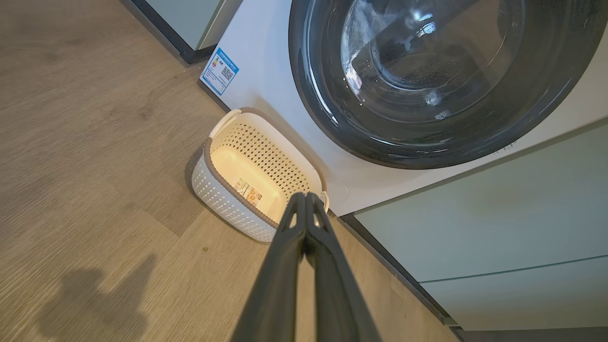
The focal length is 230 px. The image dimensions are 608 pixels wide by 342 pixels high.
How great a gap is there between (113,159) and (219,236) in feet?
0.868

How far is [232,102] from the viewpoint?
2.159 feet

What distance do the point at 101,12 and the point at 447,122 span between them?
2.821 ft

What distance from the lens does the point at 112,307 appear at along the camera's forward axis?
360 millimetres

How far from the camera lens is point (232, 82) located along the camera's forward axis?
618mm

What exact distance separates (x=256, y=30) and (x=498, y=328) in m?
1.432

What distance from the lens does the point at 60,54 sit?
460mm

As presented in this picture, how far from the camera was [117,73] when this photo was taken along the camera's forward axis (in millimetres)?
528

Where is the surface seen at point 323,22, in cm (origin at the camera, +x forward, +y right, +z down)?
(44.1, 3.7, -26.7)

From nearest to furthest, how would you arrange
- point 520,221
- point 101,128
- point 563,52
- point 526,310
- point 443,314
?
point 563,52 → point 101,128 → point 520,221 → point 526,310 → point 443,314

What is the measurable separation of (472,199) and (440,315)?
2.621ft

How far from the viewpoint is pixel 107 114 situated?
48.0cm

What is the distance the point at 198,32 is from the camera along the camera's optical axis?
0.562 metres

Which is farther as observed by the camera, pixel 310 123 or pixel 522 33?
pixel 310 123

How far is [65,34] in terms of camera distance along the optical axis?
482mm

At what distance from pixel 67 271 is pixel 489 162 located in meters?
0.819

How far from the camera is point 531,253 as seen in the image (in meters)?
0.639

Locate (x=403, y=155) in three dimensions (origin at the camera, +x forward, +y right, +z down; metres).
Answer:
(0.526, 0.223, -0.019)

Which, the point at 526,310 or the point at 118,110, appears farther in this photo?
the point at 526,310

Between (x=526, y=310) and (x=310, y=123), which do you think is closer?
(x=310, y=123)

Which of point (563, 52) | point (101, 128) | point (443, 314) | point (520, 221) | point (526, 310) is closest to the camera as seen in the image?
point (563, 52)

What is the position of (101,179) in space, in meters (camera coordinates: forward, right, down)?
(0.426, -0.377, 0.029)

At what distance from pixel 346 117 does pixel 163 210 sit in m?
0.433
